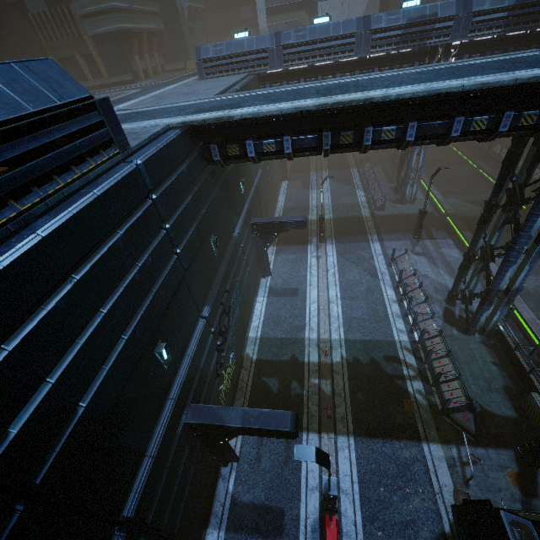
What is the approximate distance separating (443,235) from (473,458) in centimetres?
1604

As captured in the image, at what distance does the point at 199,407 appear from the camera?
349 inches

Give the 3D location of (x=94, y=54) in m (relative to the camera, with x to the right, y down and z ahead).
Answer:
(-17.80, -21.92, 27.45)

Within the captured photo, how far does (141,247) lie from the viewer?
6770 millimetres

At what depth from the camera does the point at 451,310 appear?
640 inches

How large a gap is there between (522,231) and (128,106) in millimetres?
18991

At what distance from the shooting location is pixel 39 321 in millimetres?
4277

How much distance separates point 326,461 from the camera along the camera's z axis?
711 centimetres

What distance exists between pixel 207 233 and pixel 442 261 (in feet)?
56.2

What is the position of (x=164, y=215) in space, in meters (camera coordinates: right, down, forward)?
(-3.05, -1.58, 7.85)

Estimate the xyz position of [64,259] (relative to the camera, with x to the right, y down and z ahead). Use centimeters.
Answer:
(-359, -18, 472)

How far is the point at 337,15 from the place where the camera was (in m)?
36.0

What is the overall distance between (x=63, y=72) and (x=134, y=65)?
31.8 metres

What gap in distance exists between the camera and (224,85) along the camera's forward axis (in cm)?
1561

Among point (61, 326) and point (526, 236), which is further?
point (526, 236)

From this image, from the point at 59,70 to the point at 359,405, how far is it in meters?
15.5

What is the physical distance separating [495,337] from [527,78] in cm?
1262

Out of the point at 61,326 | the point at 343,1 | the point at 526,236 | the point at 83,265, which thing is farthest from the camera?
the point at 343,1

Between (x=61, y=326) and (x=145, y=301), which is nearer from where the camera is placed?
(x=61, y=326)

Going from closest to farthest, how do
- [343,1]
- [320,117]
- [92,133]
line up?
[92,133] < [320,117] < [343,1]

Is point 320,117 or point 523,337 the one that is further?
point 523,337

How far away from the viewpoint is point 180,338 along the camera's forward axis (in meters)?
8.95

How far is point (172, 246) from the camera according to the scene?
8211mm
